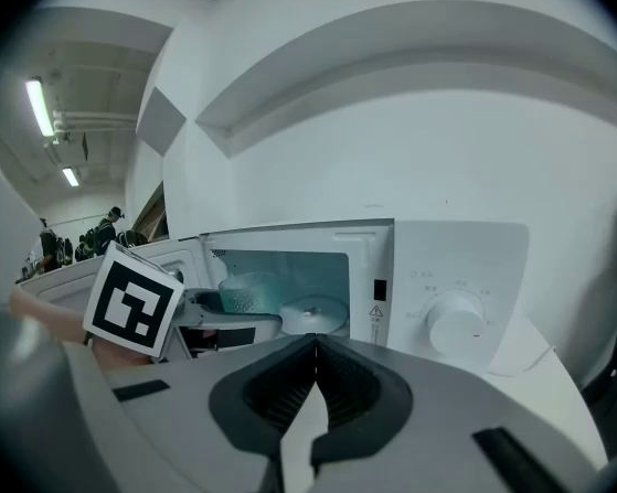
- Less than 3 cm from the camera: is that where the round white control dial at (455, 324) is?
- No.
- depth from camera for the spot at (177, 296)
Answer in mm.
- 109 mm or so.
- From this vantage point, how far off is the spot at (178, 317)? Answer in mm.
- The depth is 121 mm.
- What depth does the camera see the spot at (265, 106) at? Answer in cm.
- 51.2 cm, roughly.
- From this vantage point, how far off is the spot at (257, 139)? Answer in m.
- I'd say 0.559 m.
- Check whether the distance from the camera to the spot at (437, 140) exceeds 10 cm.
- Yes.
